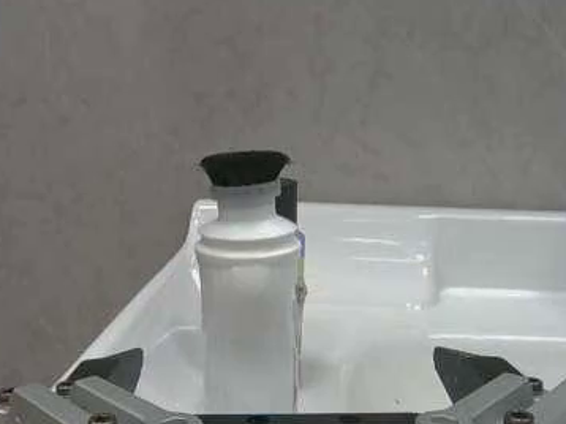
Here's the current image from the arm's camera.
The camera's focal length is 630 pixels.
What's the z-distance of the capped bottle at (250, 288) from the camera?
around 22.2 centimeters
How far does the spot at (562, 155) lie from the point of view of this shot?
around 55.5 centimeters
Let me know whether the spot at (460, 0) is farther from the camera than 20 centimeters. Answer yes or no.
yes
